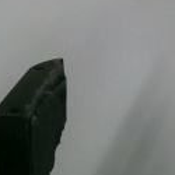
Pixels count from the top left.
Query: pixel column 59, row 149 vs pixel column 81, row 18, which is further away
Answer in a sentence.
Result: Pixel column 81, row 18 is more distant.
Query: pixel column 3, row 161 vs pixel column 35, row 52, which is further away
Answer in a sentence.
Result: Pixel column 35, row 52 is more distant.
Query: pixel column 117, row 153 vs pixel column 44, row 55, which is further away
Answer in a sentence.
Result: Pixel column 44, row 55 is more distant.
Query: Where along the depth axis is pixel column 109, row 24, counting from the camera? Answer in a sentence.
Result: The camera is 20.5 cm from pixel column 109, row 24.
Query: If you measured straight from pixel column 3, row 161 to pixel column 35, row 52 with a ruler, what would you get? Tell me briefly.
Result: Roughly 12.9 cm in a straight line.
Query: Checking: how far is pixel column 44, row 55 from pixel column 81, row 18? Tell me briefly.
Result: 3.8 cm or so.
